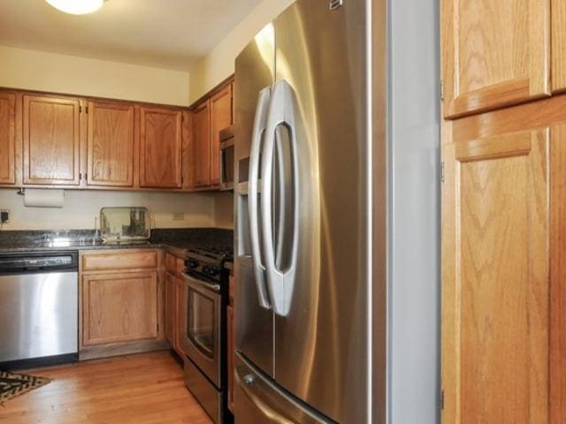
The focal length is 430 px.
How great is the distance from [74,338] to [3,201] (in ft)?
4.47

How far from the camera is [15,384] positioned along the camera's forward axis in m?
2.96

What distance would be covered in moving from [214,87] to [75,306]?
206 centimetres

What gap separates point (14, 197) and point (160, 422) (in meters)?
2.47

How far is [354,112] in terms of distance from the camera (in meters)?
1.03

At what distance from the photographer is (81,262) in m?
3.42

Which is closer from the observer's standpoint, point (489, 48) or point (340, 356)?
point (489, 48)

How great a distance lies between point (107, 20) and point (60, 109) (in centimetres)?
97

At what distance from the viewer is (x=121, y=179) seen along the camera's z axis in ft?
12.6

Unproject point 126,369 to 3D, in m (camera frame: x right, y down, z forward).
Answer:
(-1.19, 1.20, 3.30)

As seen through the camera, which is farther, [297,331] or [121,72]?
[121,72]

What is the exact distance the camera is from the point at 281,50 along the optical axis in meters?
1.34

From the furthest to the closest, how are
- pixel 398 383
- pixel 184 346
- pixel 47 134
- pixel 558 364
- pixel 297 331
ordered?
pixel 47 134 > pixel 184 346 > pixel 297 331 > pixel 398 383 > pixel 558 364

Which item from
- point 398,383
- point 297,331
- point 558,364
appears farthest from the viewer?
point 297,331

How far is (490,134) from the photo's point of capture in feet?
2.97

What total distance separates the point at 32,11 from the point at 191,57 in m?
1.28

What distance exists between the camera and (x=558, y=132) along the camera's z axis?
2.57 feet

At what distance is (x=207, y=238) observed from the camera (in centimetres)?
428

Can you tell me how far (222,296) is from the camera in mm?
2285

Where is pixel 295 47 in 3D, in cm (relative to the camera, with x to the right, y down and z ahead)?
(4, -48, 126)

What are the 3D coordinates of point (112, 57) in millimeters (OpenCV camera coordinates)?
(-1536, -1392, 3902)

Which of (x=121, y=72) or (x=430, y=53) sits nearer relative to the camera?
(x=430, y=53)

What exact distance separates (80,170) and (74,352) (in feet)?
4.89
